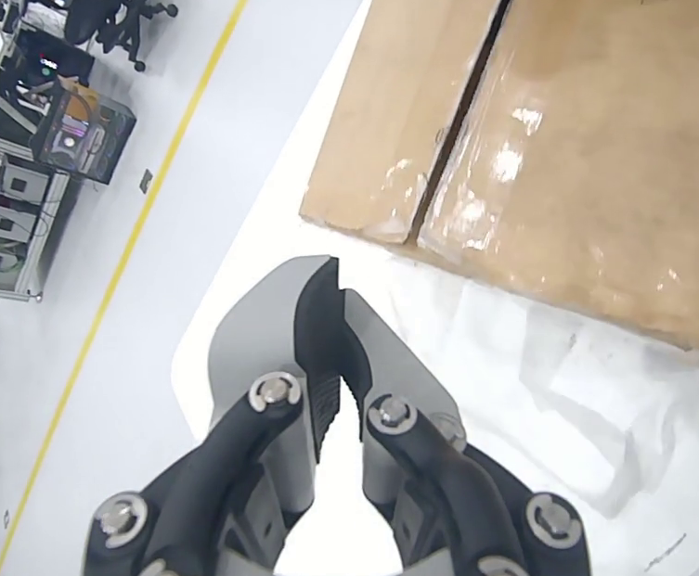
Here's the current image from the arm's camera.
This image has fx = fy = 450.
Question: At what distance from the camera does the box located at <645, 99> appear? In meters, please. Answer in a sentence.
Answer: The range from the camera to the box located at <645, 99> is 0.181 metres.

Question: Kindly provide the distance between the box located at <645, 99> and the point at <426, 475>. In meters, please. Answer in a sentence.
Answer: The box located at <645, 99> and the point at <426, 475> sit about 0.186 metres from each other.

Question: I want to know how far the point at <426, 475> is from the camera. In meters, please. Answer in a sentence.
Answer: The z-distance from the camera to the point at <426, 475> is 0.077 metres.

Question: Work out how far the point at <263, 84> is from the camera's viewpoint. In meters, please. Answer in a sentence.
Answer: The z-distance from the camera to the point at <263, 84> is 1.761 metres.

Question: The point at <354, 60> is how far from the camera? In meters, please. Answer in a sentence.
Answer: Relative to the camera, the point at <354, 60> sits at a depth of 0.304 metres.

